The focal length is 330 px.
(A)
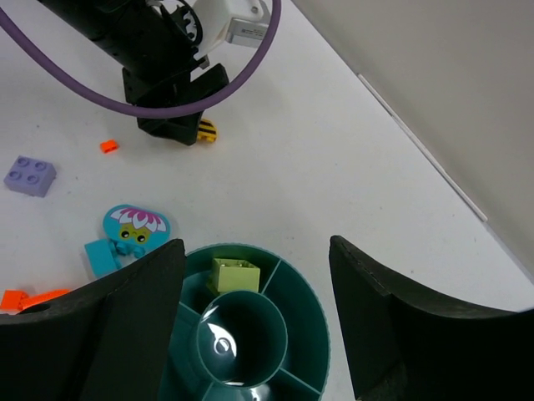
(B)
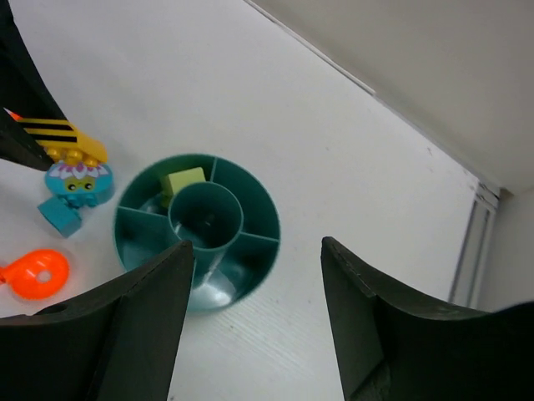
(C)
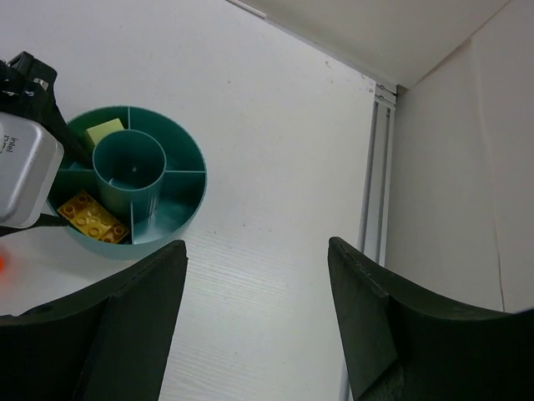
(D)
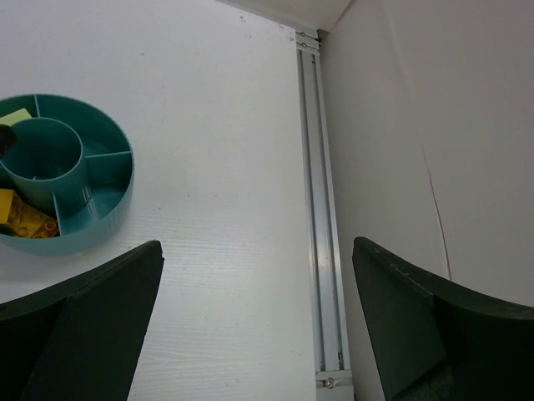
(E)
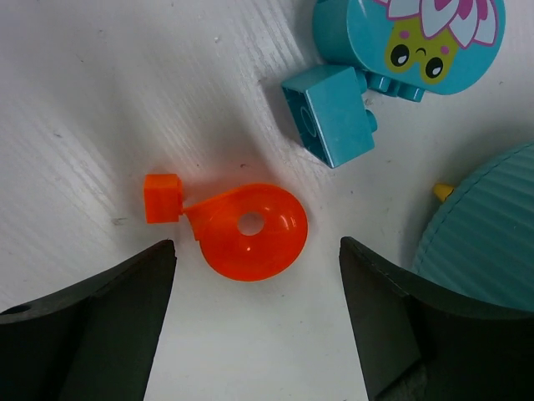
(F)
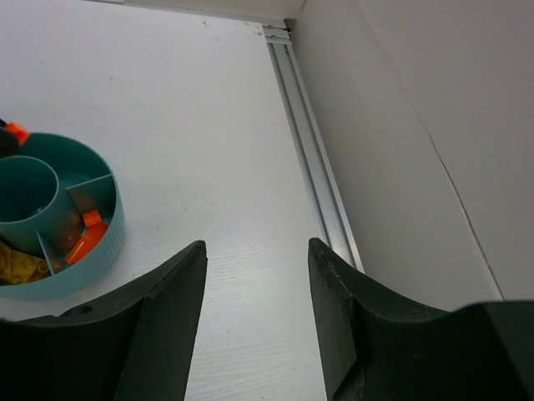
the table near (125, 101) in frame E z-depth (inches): 5.0
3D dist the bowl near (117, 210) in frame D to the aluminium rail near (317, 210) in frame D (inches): 12.4
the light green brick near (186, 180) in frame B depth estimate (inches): 11.8
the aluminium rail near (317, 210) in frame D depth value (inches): 21.0
